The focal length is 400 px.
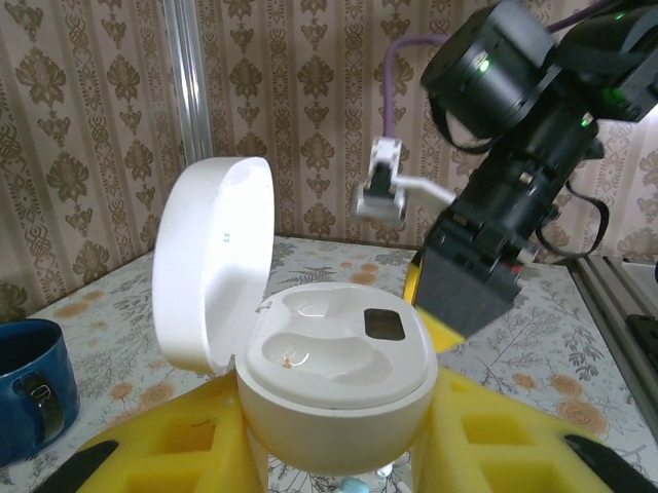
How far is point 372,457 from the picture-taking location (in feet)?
0.223

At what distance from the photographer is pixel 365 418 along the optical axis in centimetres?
6.2

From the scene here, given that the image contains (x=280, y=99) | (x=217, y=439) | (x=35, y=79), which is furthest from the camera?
(x=280, y=99)

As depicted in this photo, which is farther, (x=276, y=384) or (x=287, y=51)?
(x=287, y=51)

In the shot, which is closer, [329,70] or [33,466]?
[33,466]

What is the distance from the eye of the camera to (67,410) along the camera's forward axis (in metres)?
0.340

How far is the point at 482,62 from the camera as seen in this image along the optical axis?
0.240 metres

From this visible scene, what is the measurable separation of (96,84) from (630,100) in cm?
67.5

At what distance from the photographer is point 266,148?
797mm

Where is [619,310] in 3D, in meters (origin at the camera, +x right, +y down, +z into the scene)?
(0.375, 0.083, 0.517)

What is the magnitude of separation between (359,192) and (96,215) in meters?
0.527

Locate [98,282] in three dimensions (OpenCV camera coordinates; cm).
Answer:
(-36.1, 5.5, 61.2)

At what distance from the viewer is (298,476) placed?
0.305 meters

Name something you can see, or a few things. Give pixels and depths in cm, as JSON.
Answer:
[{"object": "charging case", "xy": [334, 381], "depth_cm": 7.0}]

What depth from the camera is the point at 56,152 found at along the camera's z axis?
558 millimetres

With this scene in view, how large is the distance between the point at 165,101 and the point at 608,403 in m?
0.806

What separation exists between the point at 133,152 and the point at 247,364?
28.57 inches

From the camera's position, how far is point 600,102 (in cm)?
25.1
